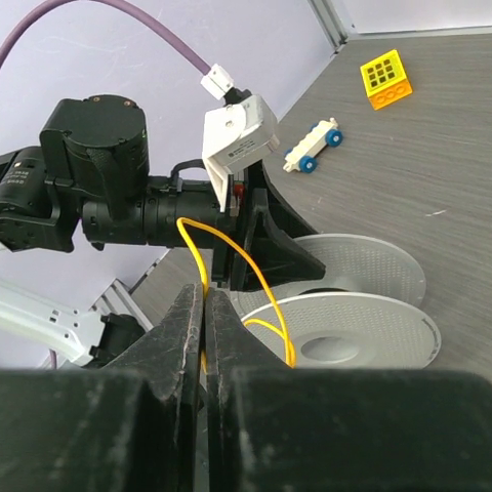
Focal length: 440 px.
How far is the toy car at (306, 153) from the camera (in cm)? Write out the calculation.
True size ≈ 11.3 cm
Edges: (289, 171), (337, 124)
Apparent size = √((337 - 289)² + (171 - 124)²) = 67 px
Depth = focal length · true size / apparent size = 440 · 11.3 / 67 = 74.2 cm
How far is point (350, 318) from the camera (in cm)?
37.5
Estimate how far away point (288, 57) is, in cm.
95.7
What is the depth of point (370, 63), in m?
0.777
